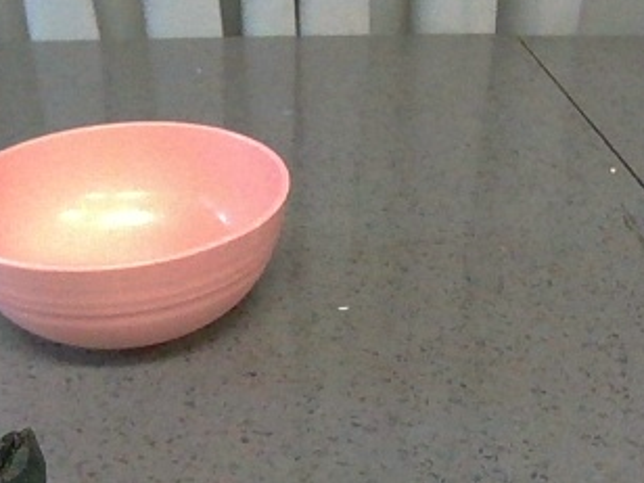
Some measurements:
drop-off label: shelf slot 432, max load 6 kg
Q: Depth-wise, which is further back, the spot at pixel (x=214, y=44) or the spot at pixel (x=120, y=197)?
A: spot at pixel (x=214, y=44)
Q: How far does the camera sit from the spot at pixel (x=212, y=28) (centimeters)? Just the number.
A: 72.0
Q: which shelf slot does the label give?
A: the label gives shelf slot 432.
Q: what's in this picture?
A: a pink bowl sits on a speckled grey surface, with pale vertical panels behind it and a bit of something dark in the bottom left corner.
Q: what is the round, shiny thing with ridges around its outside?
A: it's a bowl.
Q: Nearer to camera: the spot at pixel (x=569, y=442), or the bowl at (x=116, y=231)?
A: spot at pixel (x=569, y=442)
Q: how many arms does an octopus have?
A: eight arms
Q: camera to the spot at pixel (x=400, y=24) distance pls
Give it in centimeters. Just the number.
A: 75.2
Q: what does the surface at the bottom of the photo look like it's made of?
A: speckled stone or something similar
